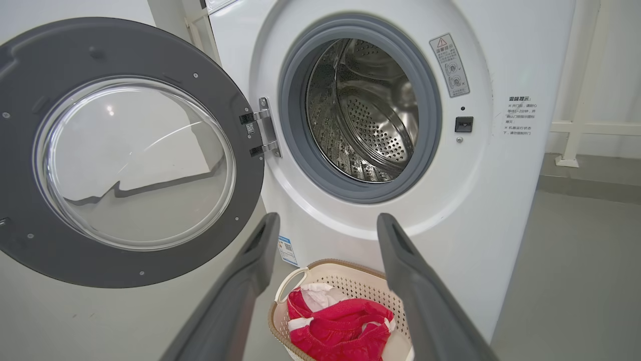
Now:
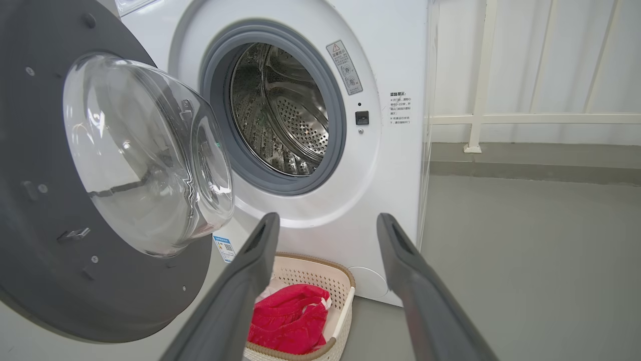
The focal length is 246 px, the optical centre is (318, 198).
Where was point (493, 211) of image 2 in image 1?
[592, 240]
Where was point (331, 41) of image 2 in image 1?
[436, 35]
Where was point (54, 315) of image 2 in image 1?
moved
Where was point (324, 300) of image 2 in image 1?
[388, 320]
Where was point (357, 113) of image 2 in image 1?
[458, 119]
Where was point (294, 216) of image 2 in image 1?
[366, 226]
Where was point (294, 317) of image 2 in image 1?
[354, 335]
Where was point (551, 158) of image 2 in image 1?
out of view
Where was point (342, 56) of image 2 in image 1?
[449, 52]
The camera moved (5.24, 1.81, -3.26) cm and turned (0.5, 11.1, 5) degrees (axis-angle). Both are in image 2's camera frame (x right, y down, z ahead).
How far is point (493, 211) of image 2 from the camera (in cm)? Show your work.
Match in image 1: (592, 240)
Lens distortion: too large to triangulate
Depth by eye ≈ 86.5 cm
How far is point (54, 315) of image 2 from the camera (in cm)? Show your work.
Match in image 1: it moved, so can't triangulate
Depth by eye ≈ 19.9 cm
